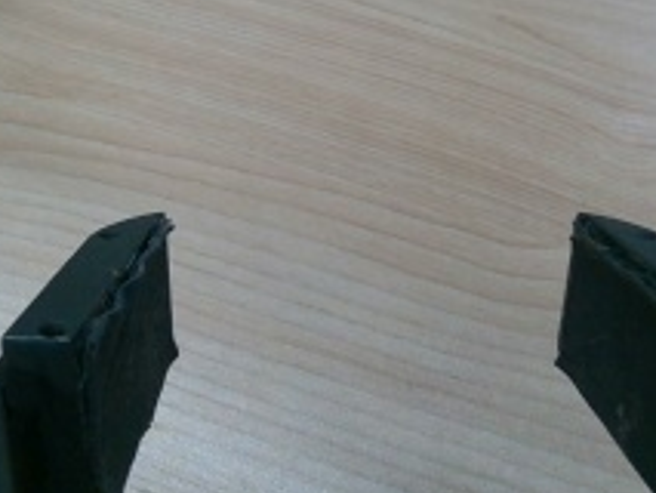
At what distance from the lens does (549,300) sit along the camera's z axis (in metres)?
0.177

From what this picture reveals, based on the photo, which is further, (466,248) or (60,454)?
(466,248)

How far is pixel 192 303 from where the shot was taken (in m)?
0.174

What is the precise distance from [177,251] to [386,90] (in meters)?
0.088

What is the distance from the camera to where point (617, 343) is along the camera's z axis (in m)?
0.089

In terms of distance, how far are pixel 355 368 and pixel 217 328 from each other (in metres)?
0.036

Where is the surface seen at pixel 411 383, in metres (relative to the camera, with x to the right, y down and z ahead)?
(0.020, 0.033, 0.163)

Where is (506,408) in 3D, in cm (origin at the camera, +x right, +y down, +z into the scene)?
(4.2, 3.8, 16.0)

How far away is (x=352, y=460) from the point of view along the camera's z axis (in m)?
0.153

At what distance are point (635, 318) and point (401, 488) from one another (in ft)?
0.270

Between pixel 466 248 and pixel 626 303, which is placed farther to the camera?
pixel 466 248

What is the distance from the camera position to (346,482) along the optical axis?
15.0 centimetres

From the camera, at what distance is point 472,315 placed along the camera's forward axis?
0.174 m

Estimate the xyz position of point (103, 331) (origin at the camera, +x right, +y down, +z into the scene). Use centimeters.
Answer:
(-2.5, 0.9, 7.3)

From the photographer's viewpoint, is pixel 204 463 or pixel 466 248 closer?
pixel 204 463

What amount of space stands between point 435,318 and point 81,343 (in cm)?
11.6

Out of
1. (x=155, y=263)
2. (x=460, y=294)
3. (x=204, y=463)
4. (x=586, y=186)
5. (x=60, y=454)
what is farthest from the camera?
(x=586, y=186)

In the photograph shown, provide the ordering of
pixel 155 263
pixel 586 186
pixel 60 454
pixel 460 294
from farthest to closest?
pixel 586 186, pixel 460 294, pixel 155 263, pixel 60 454

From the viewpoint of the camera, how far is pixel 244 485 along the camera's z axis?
149 mm

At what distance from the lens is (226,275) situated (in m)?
0.179

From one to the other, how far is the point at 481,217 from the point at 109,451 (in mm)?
138

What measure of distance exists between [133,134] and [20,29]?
0.072m

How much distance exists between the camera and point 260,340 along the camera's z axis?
169mm
